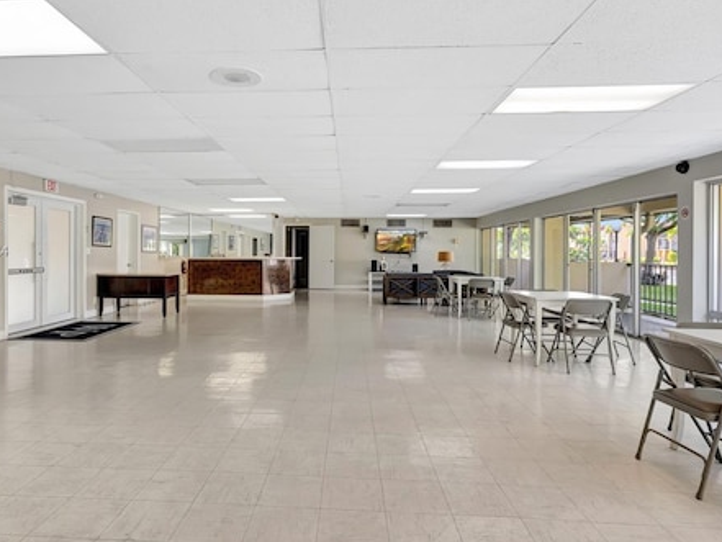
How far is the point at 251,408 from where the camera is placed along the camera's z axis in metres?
3.86

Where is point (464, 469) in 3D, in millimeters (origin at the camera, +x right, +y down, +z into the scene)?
(592, 1157, 2922)

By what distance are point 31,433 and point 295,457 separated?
6.24 ft

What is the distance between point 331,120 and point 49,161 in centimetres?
408

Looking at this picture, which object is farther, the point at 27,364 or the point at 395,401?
the point at 27,364

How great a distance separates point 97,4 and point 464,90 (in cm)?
239

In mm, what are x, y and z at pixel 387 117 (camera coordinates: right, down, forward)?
(212, -1327, 4091)

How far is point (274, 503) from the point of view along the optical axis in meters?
2.43

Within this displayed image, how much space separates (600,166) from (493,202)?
4.52 m

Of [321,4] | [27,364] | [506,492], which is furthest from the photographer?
[27,364]

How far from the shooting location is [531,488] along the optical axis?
272 centimetres

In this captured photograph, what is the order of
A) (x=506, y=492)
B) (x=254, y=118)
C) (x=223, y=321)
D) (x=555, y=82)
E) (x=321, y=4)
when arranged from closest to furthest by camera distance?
(x=321, y=4) → (x=506, y=492) → (x=555, y=82) → (x=254, y=118) → (x=223, y=321)

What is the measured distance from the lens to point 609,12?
2.39 metres

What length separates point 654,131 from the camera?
4825 millimetres

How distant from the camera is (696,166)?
6.17 meters

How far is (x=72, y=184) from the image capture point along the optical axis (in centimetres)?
782

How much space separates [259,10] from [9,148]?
4.46 meters

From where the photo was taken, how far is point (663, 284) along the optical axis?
7975mm

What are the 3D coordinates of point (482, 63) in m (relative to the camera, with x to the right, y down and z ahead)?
(0.73, -1.28, 2.97)

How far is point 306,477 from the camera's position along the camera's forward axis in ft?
8.94

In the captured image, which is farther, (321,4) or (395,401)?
(395,401)

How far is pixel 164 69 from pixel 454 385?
368 centimetres

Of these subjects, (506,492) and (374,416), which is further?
(374,416)
